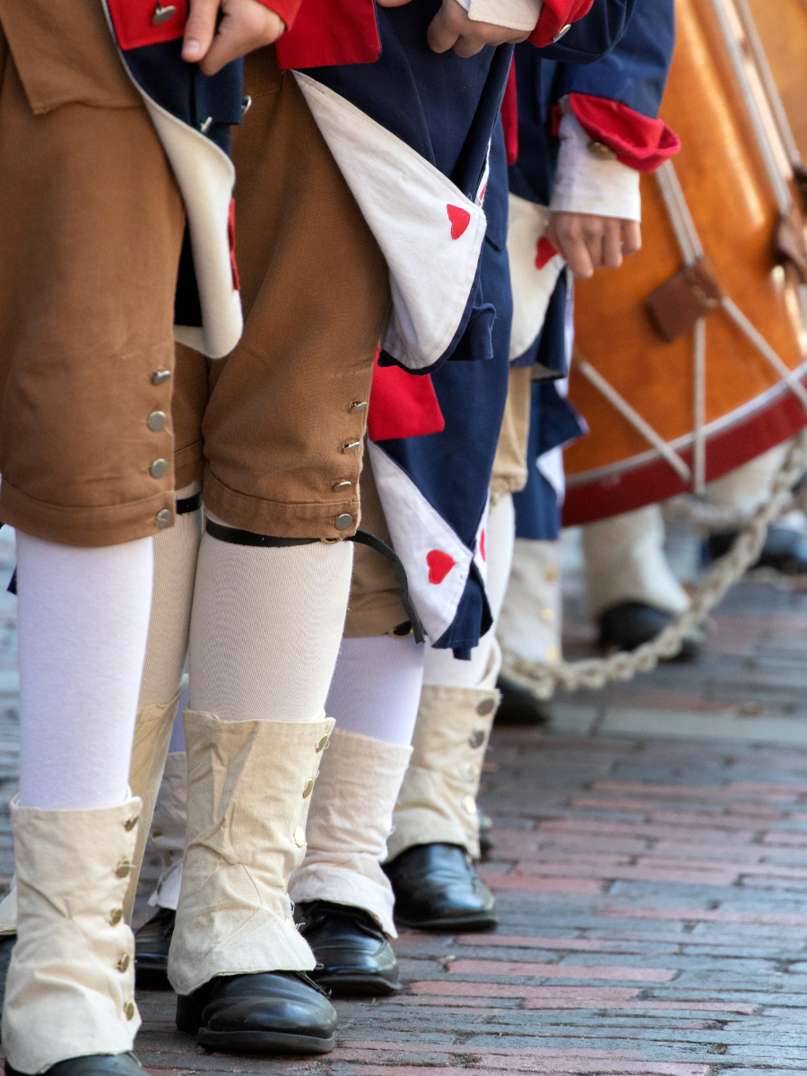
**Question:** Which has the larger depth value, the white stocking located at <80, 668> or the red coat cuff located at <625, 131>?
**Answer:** The red coat cuff.

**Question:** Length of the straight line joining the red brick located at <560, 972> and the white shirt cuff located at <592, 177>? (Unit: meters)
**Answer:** 0.75 meters.

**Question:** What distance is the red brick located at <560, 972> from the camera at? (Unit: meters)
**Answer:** 2.07 meters.

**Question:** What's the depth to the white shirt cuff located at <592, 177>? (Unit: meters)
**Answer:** 2.21 meters.

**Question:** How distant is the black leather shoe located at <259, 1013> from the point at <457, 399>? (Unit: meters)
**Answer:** 0.59 meters.

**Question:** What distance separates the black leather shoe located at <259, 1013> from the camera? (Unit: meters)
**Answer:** 1.81 meters.

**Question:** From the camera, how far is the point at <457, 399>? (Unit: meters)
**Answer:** 2.09 meters.

